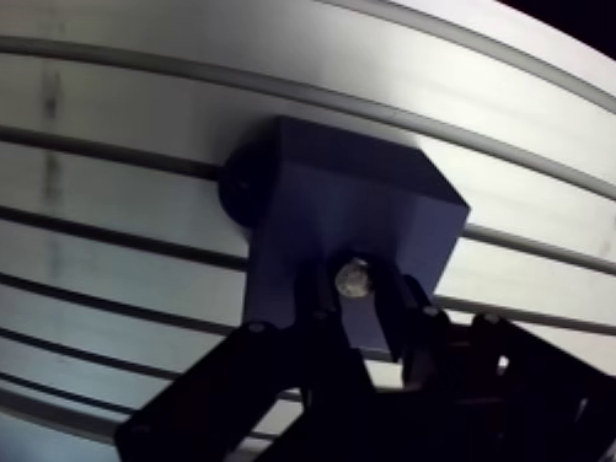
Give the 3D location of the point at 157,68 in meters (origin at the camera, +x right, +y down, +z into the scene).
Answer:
(-0.072, -0.080, 0.213)

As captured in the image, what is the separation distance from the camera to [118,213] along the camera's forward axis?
0.793ft

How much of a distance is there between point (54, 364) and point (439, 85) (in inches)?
12.06

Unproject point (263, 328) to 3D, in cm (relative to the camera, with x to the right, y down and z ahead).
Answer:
(-1.2, 2.7, 12.9)

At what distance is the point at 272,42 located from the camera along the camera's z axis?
0.206 metres

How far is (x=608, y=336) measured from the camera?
0.313 m

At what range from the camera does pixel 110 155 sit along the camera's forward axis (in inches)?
9.11

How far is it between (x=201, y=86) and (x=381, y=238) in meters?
0.112

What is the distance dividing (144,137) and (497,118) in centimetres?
18.1

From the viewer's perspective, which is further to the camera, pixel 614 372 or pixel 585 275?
pixel 614 372

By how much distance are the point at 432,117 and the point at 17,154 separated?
0.726 ft

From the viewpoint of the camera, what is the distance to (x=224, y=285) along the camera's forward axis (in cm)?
26.7

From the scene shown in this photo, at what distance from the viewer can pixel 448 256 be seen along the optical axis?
0.599ft

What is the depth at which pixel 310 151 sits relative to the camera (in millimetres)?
181

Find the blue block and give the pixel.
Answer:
(349,203)

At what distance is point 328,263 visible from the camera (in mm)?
180

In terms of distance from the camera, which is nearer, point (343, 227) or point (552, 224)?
point (343, 227)

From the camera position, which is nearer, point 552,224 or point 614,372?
point 552,224
